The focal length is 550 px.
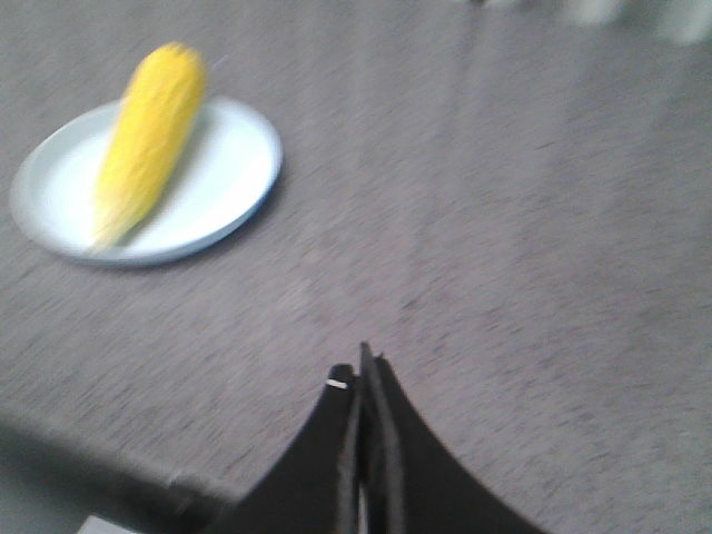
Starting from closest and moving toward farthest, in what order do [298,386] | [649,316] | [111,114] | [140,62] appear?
[298,386] → [649,316] → [111,114] → [140,62]

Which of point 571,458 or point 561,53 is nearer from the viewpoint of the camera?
point 571,458

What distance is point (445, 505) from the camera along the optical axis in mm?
65

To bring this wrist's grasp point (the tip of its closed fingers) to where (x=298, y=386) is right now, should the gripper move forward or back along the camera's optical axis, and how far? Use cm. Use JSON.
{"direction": "forward", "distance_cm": 20.0}

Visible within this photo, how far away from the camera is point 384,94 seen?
0.539 meters

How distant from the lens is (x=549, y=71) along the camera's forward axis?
58.2 centimetres

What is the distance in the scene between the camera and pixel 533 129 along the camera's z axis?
1.669 feet

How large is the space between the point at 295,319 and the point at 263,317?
21 millimetres

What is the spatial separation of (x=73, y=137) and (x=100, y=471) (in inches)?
10.66

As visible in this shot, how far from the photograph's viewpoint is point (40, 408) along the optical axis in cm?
30.1

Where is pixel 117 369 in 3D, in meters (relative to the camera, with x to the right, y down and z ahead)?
(-0.136, 0.067, 0.319)

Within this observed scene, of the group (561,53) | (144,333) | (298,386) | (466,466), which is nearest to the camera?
(466,466)

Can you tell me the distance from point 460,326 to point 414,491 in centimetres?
29.0

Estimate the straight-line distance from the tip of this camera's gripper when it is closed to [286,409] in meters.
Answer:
0.202

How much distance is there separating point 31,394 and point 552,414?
291mm

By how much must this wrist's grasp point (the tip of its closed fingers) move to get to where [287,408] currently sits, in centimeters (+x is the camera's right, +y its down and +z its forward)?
(-3.9, 5.5, 19.0)

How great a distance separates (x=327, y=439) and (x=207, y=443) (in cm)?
23.4

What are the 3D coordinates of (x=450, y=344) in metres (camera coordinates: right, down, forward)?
(0.061, 0.056, 0.342)

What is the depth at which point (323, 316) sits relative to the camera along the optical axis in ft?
1.152

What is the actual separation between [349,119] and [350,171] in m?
0.077

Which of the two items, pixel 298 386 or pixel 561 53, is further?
pixel 561 53

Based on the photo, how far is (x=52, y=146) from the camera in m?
0.432

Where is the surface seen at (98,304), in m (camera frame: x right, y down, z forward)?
(-0.161, 0.032, 0.350)

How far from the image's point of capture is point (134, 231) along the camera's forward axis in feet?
1.272

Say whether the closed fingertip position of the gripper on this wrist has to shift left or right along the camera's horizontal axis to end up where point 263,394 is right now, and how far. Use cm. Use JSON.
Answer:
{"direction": "left", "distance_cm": 5.4}

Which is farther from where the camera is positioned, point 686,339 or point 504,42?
point 504,42

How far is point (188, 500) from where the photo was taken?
28.6cm
